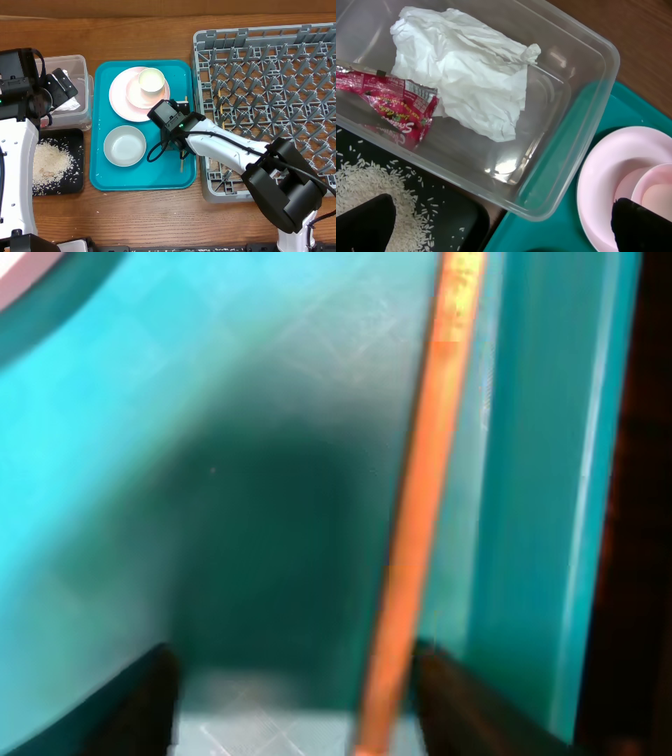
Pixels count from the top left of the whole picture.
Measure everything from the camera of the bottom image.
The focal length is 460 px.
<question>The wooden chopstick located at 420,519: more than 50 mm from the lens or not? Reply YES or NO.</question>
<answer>YES.</answer>
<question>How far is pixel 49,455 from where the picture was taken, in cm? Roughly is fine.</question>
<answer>Approx. 9 cm.</answer>
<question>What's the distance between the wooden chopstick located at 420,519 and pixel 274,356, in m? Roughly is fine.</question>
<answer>Approx. 0.04 m.</answer>
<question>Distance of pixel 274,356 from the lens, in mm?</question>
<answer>Approx. 92 mm.</answer>
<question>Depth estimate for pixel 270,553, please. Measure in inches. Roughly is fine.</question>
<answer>Approx. 4 in.</answer>
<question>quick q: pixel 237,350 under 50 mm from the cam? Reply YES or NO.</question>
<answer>NO.</answer>
